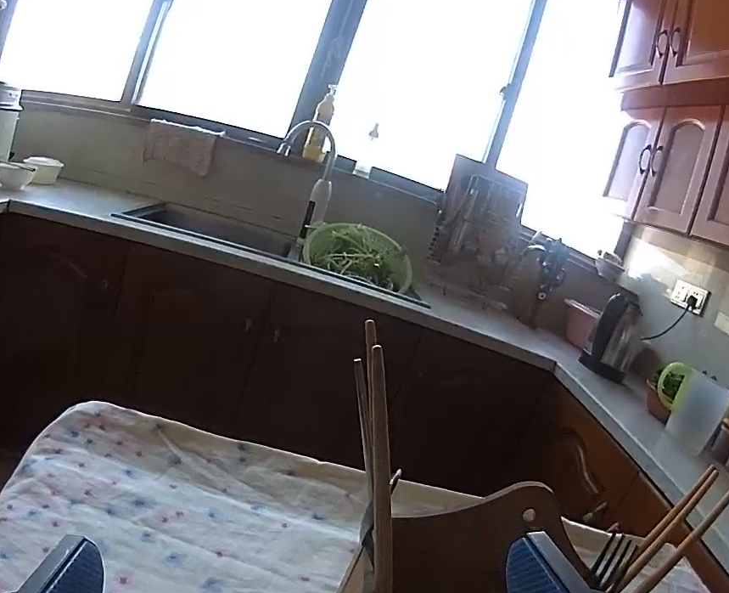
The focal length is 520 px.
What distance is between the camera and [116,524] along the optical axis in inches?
13.25

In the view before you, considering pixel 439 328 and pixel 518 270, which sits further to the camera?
pixel 518 270

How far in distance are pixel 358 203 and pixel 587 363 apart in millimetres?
858

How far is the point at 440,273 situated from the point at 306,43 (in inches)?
37.66

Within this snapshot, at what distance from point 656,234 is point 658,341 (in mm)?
453

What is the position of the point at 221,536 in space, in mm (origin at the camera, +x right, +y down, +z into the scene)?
(-111, 186, 369)

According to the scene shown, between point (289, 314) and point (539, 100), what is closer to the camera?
point (289, 314)

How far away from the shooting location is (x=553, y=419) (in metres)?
1.185

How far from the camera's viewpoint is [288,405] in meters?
1.248

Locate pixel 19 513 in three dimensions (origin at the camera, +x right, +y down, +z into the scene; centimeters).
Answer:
(-25.3, 15.2, 30.0)

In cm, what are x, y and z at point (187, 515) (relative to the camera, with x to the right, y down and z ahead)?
(-14.2, 17.4, 37.8)

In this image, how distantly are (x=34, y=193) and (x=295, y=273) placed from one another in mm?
745

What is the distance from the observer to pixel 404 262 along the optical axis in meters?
1.471

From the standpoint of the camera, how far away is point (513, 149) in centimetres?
189.0

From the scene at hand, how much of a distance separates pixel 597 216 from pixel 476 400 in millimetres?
1112

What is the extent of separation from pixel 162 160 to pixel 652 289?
1.775 m

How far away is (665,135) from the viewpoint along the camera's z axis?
56.89 inches

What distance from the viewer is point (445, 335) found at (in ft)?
4.053

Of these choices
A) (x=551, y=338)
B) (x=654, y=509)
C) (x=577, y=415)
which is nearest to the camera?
(x=654, y=509)

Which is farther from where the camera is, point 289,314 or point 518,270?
point 518,270

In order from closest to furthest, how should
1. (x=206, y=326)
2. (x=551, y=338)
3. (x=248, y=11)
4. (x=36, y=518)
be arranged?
(x=36, y=518), (x=206, y=326), (x=551, y=338), (x=248, y=11)

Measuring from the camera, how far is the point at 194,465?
1.440 feet

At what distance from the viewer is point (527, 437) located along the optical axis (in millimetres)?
1272
